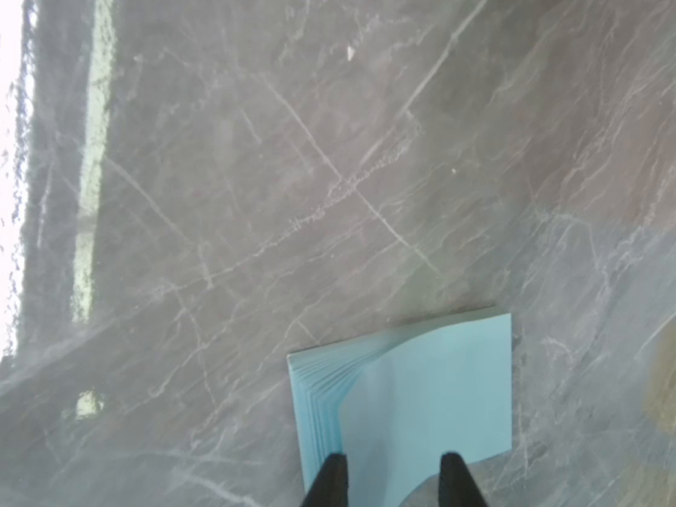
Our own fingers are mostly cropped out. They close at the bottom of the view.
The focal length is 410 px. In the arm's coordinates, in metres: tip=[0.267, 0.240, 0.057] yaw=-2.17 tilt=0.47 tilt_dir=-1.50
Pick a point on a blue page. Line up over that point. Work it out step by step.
Blue page: at (392, 449)
Going straight down, the gripper lands at: (348, 380)
Gap right in the picture ≈ 0.011 m
Gap up in the picture ≈ -0.017 m
Picture right, in the arm's axes = (cos(yaw), sin(yaw)) = (cos(-2.17), sin(-2.17)) = (-0.564, -0.826)
Picture up, in the arm's axes = (-sin(yaw), cos(yaw)) = (0.826, -0.564)
Move = gap right × picture right + gap up × picture up = 0.011 × (-0.564, -0.826) + (-0.017) × (0.826, -0.564) = (-0.020, 0.001) m
Target = tip + move = (0.267, 0.240) + (-0.020, 0.001) = (0.247, 0.241) m
Length of the move = √((-0.020)² + 0.001²) = 0.02002 m
Lined up before moving (within 0.02 m)? 0.02002 ≥ 0.02, so no
